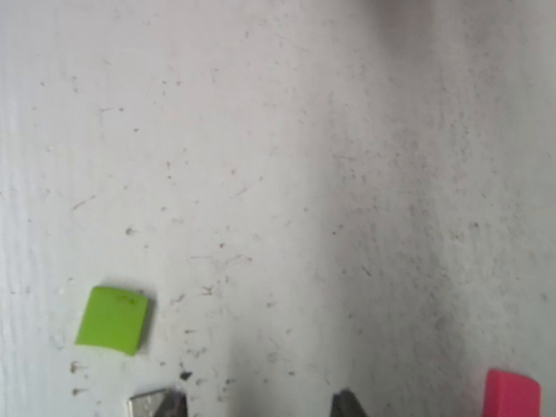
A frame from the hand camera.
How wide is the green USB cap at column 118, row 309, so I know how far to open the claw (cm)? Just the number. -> 1.8
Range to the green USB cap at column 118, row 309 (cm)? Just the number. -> 12.9
